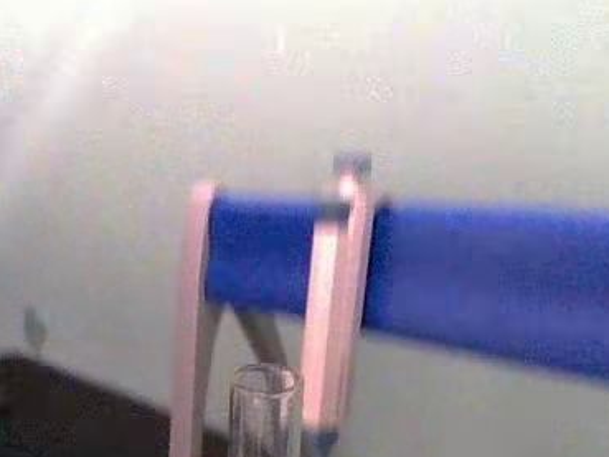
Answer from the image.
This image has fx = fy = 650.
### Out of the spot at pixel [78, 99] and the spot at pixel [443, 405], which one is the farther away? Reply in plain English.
Comparing how far the spot at pixel [78, 99] and the spot at pixel [443, 405] are from the camera, the farther is the spot at pixel [78, 99].

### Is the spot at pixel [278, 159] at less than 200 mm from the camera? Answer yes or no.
no

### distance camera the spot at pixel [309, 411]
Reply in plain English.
The distance between the lens and the spot at pixel [309, 411] is 324 mm.

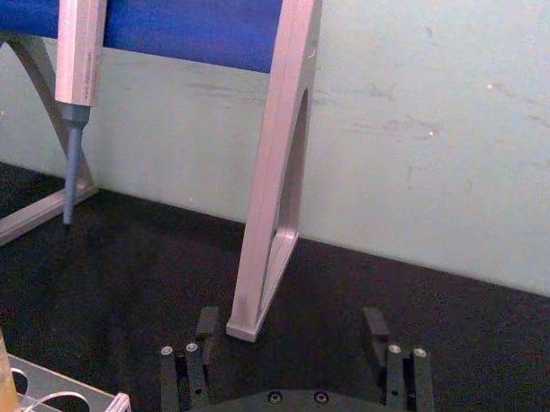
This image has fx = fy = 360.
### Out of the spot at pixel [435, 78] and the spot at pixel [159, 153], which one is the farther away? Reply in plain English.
Comparing how far the spot at pixel [435, 78] and the spot at pixel [159, 153] are from the camera, the farther is the spot at pixel [159, 153].

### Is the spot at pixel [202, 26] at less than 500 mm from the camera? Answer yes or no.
yes

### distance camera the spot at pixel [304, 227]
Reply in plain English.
The distance between the lens and the spot at pixel [304, 227] is 434 mm.

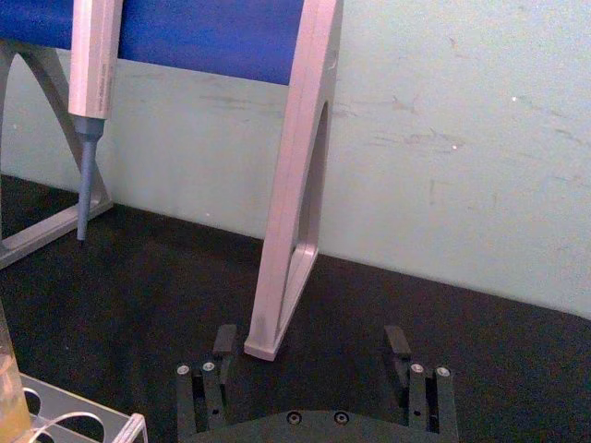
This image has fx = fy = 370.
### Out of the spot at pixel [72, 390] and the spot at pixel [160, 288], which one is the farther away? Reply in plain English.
Comparing how far the spot at pixel [72, 390] and the spot at pixel [160, 288] are from the camera, the farther is the spot at pixel [160, 288].

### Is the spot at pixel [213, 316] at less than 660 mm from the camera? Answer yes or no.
yes

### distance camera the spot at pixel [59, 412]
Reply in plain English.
The distance between the lens and the spot at pixel [59, 412] is 163 mm.

